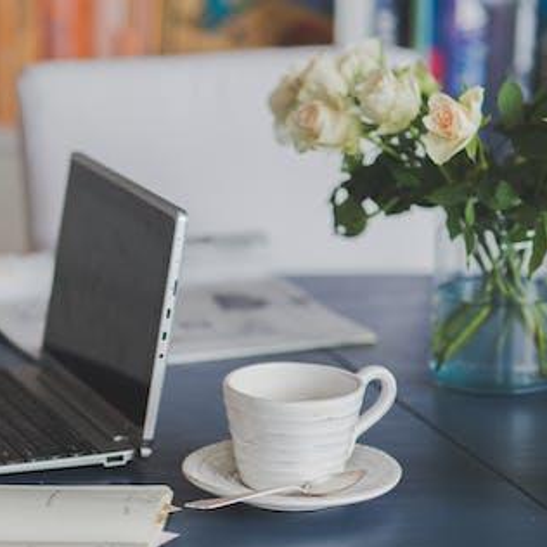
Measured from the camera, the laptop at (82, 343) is 84.8 in away.
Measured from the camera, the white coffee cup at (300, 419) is 73.8 in away.
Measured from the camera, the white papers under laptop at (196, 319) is 93.1 in away.
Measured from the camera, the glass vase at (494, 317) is 84.3 in away.
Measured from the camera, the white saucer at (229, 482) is 75.9 in away.
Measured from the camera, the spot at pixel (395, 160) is 82.7 in away.
